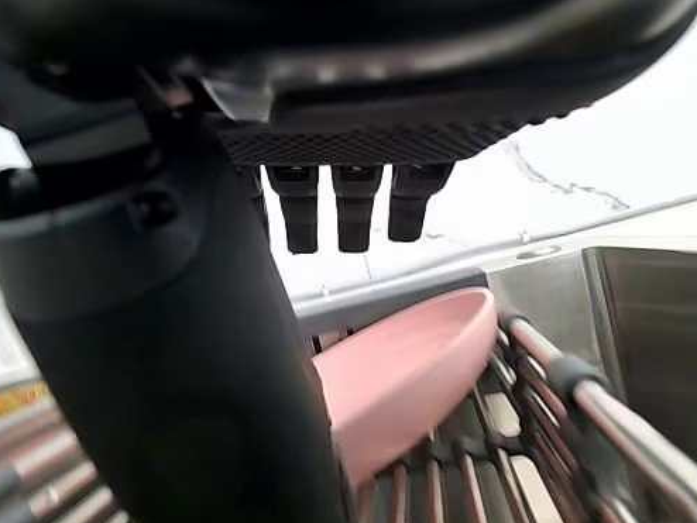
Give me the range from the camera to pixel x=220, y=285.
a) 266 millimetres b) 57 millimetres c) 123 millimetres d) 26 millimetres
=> b
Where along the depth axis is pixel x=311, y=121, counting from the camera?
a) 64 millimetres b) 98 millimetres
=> a
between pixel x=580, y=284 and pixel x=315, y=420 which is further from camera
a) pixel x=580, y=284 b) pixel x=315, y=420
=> a
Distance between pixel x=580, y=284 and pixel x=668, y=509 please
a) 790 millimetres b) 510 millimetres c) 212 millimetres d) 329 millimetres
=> c
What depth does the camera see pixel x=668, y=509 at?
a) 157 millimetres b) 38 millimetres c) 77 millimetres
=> c
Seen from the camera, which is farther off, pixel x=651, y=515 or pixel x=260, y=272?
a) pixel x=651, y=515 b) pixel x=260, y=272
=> a
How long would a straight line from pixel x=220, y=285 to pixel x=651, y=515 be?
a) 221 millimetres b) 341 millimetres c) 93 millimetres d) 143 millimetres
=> c
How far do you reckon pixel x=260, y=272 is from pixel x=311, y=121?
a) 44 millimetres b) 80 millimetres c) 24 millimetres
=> c
